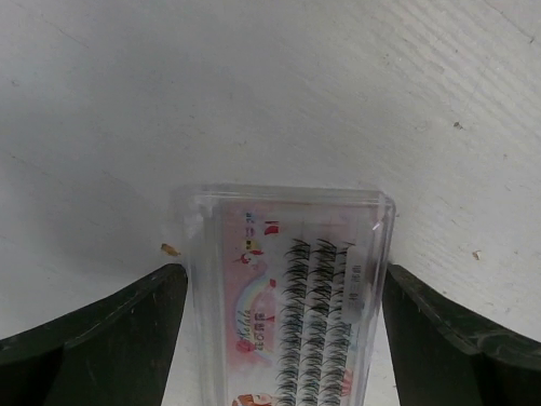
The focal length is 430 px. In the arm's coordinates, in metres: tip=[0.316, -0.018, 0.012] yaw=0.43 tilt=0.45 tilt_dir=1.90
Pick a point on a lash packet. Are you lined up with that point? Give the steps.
Lash packet: at (286, 261)
Going straight down, the gripper lands at: (281, 273)
Error right in the image ≈ 0.002 m
Error up in the image ≈ 0.005 m
Image right, in the arm's axes = (cos(yaw), sin(yaw)) = (cos(0.43), sin(0.43)) = (0.909, 0.417)
Image up, in the arm's axes = (-sin(yaw), cos(yaw)) = (-0.417, 0.909)
Move = error right × image right + error up × image up = 0.002 × (0.909, 0.417) + 0.005 × (-0.417, 0.909) = (0.000, 0.005) m
Goal = tip + move = (0.316, -0.018) + (0.000, 0.005) = (0.316, -0.013) m
Distance to move = √(0.000² + 0.005²) = 0.005 m
Lined up (within 0.02 m)? 0.005 < 0.02, so yes
